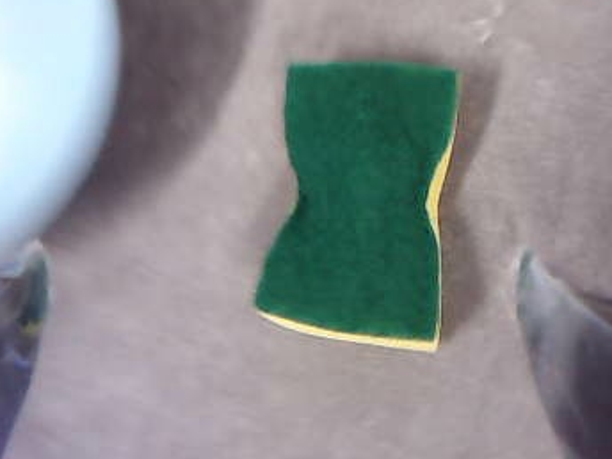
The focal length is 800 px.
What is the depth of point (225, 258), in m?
0.335
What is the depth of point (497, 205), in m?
0.309
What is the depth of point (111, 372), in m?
0.336
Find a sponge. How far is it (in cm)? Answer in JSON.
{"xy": [351, 274], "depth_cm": 28.3}
